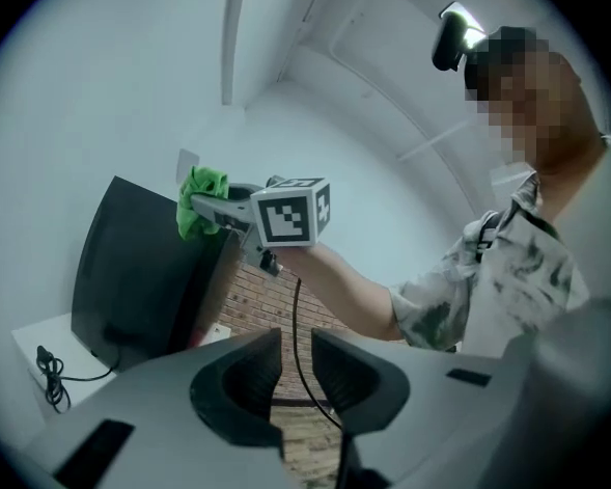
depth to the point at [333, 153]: 4.6 feet
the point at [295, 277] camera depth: 4.2 feet
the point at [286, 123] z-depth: 4.1 feet
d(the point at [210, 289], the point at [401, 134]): 7.8 feet
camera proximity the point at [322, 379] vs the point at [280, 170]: the point at [322, 379]
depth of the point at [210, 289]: 1.0 feet
